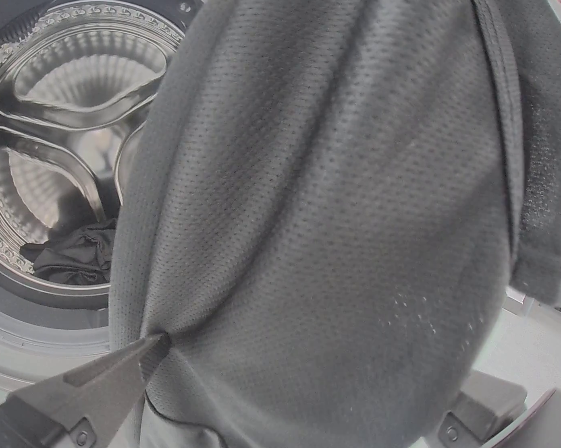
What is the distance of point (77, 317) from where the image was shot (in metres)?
0.128

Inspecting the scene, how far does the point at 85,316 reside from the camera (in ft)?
0.436

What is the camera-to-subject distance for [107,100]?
26.0 cm

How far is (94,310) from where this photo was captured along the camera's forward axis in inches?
5.72

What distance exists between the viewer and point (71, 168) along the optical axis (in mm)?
251

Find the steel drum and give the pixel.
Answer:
(62, 123)

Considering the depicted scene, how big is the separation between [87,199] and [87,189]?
0.017m

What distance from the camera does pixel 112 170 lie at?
298 millimetres

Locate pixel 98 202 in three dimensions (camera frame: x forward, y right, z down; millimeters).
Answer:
(294, -324, -41)

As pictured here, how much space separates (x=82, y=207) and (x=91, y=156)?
93 millimetres

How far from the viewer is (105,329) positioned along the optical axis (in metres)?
0.133

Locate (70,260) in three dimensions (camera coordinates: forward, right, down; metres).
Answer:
(0.179, -0.254, 0.043)

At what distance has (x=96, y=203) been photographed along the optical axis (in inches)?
11.51

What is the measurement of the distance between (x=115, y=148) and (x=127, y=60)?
0.174 m

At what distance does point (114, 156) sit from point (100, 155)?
2.6 cm
